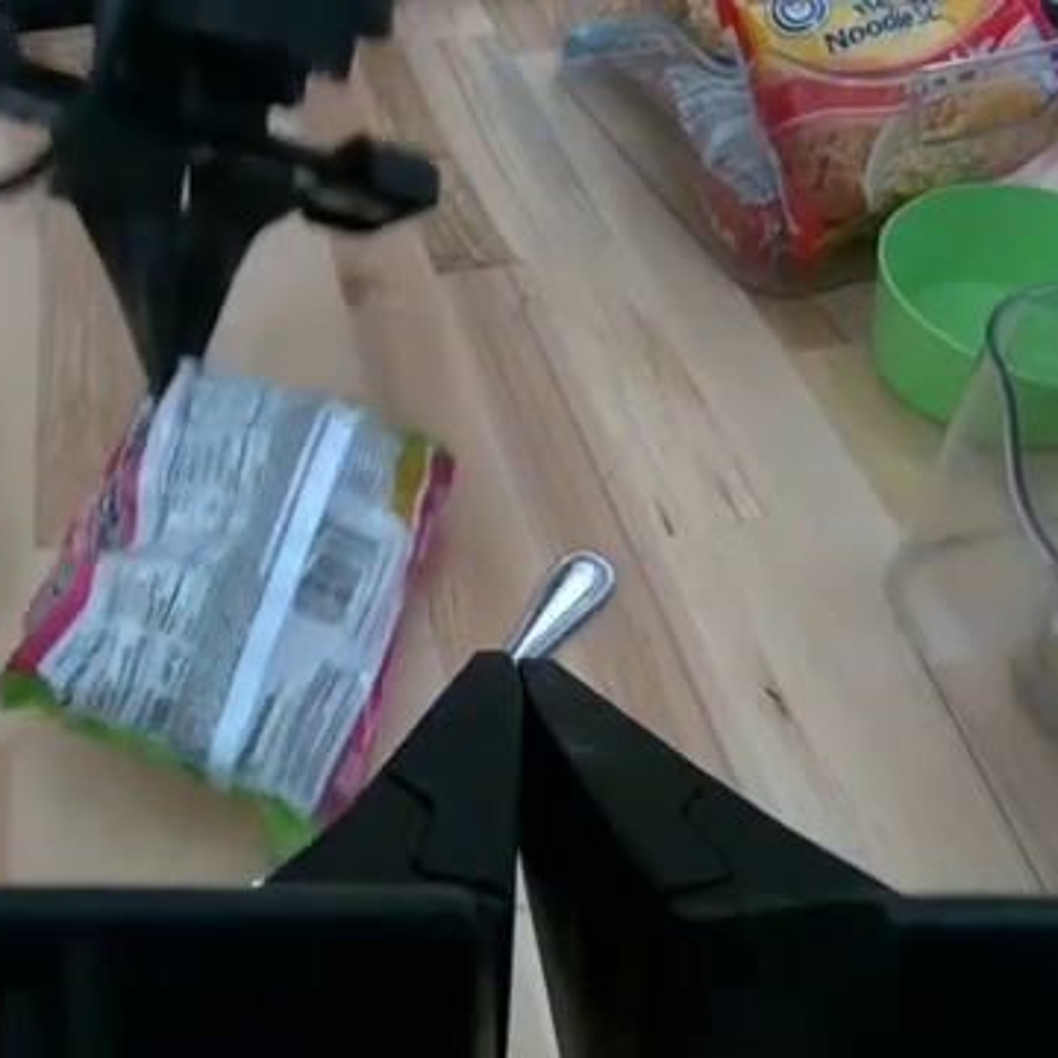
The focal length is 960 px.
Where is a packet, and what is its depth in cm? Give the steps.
Location: (268, 671)
Edges: (81, 511), (386, 664)
Apparent size = sqrt((386 - 81)**2 + (664 - 511)**2) = 341 px
Actual size ~ 10.7 cm
Distance = focal length * actual size / apparent size = 960 * 10.7 / 341 = 30.1 cm
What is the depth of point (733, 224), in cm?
42.5
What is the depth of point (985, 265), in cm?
41.6
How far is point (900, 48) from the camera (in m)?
0.377
